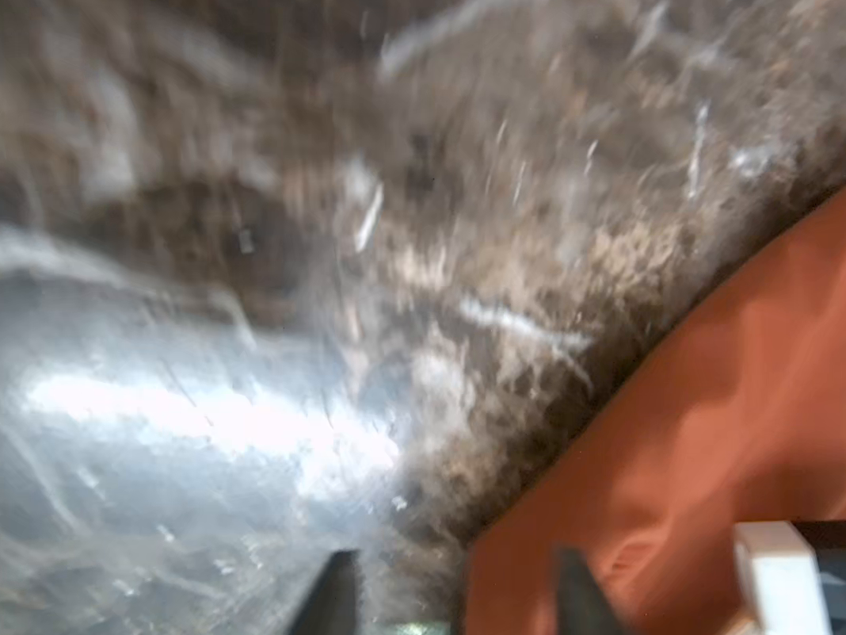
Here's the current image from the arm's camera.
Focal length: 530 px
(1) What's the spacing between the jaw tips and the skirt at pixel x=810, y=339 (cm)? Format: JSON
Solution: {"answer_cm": 13.5}
